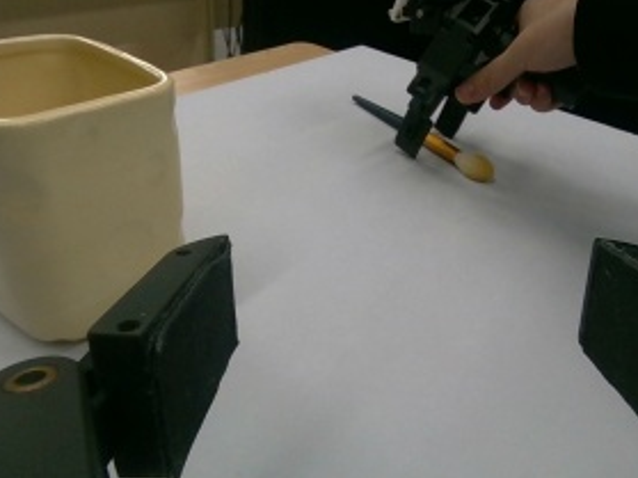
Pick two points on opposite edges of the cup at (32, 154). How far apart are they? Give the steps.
True size ≈ 13.5 cm
Edges: (20, 37), (53, 339)
Size in the image = √((53 − 20)² + (339 − 37)²) = 304 px
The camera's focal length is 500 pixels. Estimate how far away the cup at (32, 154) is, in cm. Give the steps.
Depth = focal length × true size ÷ size in the image = 500 × 13.5 ÷ 304 = 22.2 cm
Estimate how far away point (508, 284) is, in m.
0.316
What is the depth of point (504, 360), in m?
0.265
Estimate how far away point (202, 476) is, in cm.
19.3
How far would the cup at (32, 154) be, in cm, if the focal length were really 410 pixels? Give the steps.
Depth = focal length × true size ÷ size in the image = 410 × 13.5 ÷ 304 = 18.2 cm
